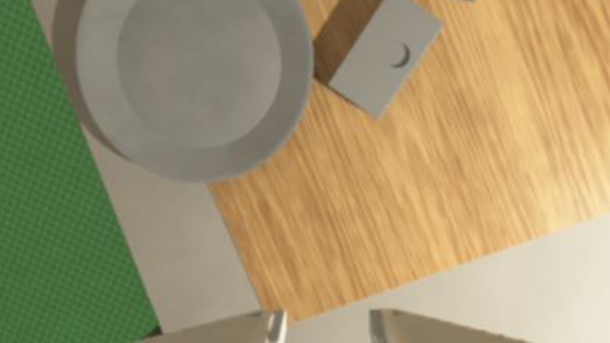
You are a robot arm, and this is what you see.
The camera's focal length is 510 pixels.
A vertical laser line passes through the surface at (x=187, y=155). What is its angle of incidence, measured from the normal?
23°
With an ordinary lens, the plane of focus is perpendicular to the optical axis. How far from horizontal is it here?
13°
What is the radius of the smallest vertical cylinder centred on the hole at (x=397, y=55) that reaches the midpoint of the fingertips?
0.095 m
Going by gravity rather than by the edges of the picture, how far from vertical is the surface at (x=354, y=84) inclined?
90°
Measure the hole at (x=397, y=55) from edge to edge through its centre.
0.020 m
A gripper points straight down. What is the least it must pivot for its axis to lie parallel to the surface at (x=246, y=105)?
90°
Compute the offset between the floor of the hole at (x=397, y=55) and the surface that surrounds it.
0.003 m
